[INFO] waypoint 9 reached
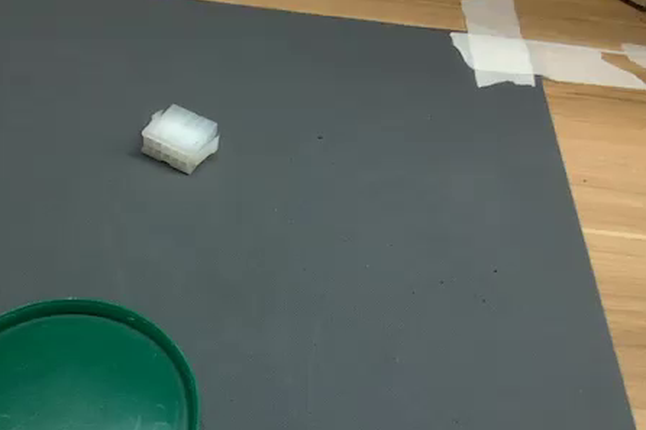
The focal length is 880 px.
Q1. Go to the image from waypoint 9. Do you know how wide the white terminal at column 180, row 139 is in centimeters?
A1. About 3.0 cm.

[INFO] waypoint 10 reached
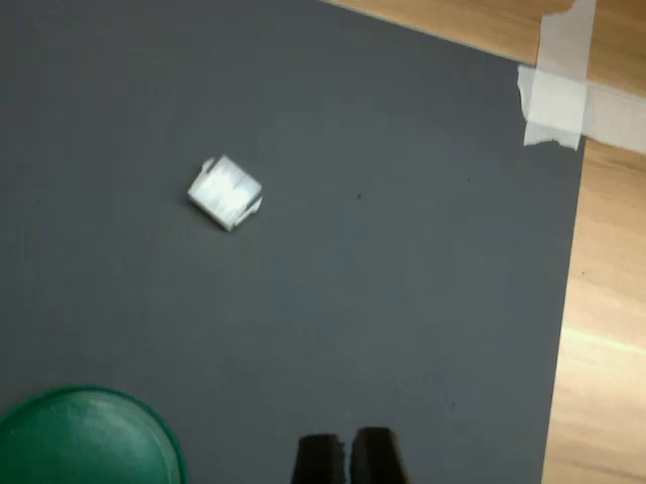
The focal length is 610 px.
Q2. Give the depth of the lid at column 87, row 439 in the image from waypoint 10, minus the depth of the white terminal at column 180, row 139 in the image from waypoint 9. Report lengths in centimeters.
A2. -11.5 cm.

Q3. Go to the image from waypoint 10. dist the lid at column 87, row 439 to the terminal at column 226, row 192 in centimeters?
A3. About 11.8 cm.

